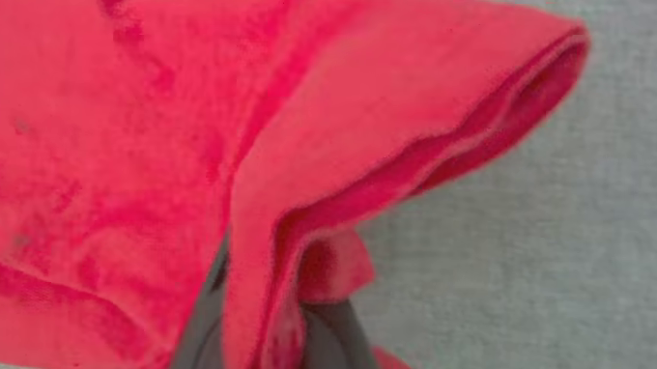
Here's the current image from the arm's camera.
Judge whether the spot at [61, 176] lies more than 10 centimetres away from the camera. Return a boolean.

True

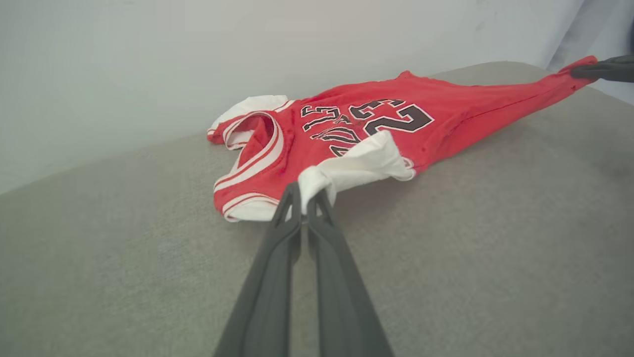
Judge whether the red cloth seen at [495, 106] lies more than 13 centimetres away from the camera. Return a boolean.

True

